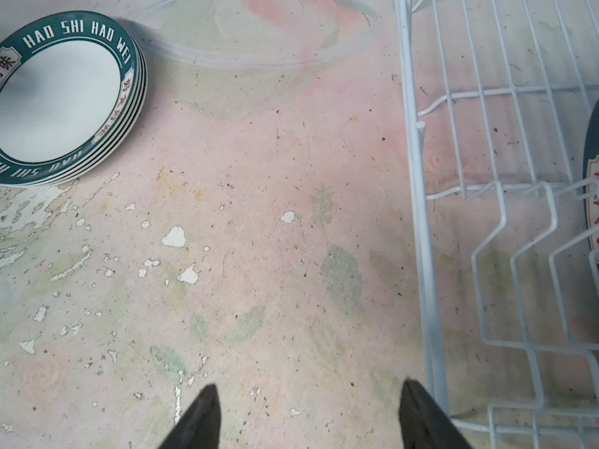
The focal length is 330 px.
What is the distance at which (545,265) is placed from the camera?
0.802 ft

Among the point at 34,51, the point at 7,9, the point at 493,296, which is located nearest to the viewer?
the point at 493,296

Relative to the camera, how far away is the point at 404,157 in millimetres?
283

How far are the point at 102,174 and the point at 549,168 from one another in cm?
39.6

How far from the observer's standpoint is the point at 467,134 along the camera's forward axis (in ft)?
0.923

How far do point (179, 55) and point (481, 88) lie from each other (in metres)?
0.300

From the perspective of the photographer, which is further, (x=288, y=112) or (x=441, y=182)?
(x=288, y=112)

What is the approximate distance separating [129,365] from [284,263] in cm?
14.3

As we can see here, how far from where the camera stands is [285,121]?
0.309 m

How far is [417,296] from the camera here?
0.824 feet

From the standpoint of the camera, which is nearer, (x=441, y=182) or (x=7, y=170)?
(x=441, y=182)

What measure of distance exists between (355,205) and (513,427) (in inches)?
6.97

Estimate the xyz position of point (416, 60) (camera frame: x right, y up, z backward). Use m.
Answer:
(0.112, 0.147, -0.308)

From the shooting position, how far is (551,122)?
272 millimetres

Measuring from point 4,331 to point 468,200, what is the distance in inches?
15.75

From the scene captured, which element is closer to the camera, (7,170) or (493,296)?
(493,296)

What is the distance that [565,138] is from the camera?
0.874ft

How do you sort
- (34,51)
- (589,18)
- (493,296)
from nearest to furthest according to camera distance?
(493,296)
(589,18)
(34,51)

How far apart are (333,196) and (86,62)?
0.936ft

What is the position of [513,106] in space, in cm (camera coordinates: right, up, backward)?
(18.7, 9.7, -28.2)

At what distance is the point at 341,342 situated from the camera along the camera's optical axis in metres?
0.250

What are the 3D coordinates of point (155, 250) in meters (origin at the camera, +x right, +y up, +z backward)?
(-0.124, -0.021, -0.291)

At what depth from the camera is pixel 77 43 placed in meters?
0.334
